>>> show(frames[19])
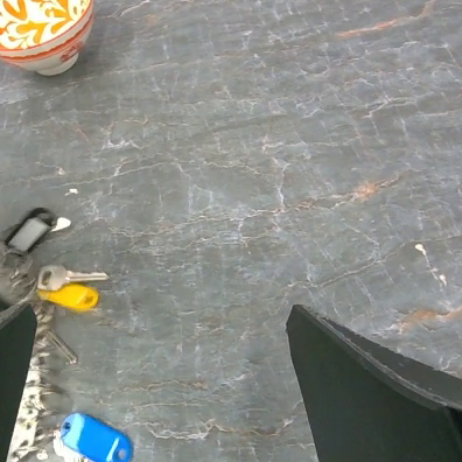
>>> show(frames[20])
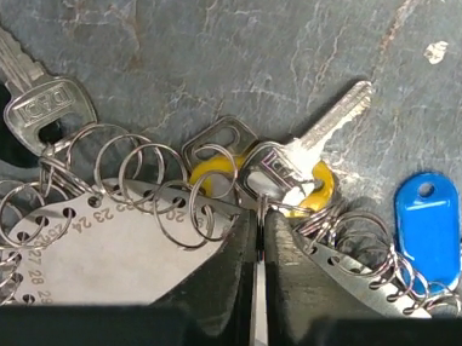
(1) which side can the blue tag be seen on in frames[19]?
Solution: left
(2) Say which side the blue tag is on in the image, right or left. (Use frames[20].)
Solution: right
